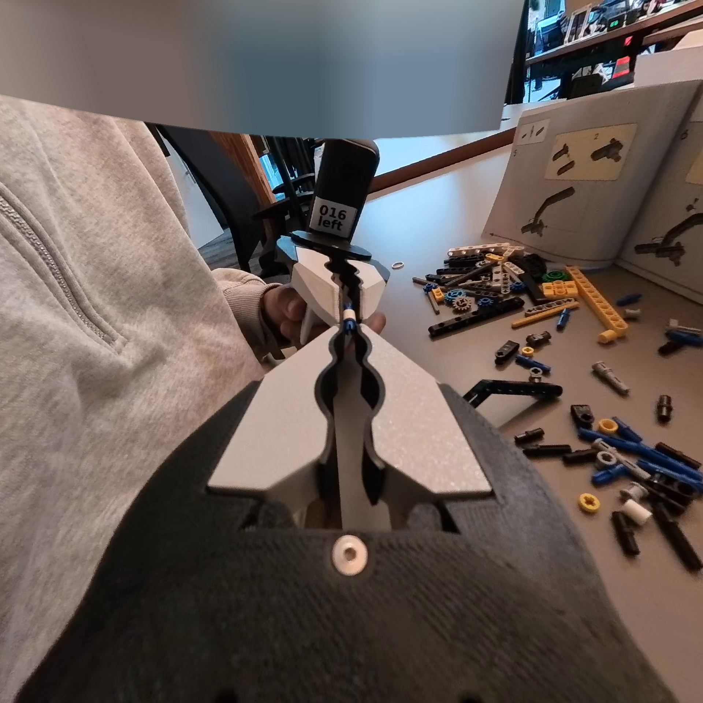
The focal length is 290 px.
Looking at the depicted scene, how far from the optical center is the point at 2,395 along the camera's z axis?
12.0cm

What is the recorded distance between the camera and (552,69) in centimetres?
216.2

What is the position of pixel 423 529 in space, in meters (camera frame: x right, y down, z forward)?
(0.014, 0.034, 0.057)

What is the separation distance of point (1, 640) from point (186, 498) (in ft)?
0.457

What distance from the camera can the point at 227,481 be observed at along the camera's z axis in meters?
0.065

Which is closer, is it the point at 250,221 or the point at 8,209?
the point at 8,209

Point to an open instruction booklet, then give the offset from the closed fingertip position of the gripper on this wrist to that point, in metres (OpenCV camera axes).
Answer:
[570,182], offset (0.200, -0.139, 0.116)

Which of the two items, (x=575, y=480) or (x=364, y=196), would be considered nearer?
(x=575, y=480)

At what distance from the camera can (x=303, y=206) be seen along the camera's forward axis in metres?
0.954

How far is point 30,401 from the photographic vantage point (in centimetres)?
12.9

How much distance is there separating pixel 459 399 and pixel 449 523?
0.038 m

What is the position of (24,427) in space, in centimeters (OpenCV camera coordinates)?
(-13.8, 3.2, 12.4)

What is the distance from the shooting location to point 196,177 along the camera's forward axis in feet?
3.274

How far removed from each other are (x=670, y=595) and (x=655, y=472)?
51mm

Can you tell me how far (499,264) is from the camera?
12.51 inches

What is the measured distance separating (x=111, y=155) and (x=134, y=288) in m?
0.100

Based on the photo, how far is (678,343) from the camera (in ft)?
0.628

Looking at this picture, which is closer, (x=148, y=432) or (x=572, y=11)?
(x=148, y=432)

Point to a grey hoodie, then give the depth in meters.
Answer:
(95, 304), 0.182 meters

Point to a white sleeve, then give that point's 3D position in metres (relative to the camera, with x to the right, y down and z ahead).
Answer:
[349,315], at (-0.001, -0.019, 0.156)
